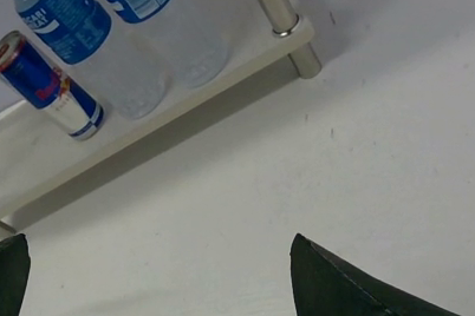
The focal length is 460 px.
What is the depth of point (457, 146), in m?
0.363
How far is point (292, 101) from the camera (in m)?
0.487
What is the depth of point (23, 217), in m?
0.668
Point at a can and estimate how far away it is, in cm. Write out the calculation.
Position in the image: (15, 61)
Edges: (32, 103), (62, 70)
Span in the image = √((62 - 32)² + (103 - 70)²) = 45 px
Real span ≈ 4.9 cm
Depth = focal length · real span / span in the image = 460 · 4.9 / 45 = 50.1 cm
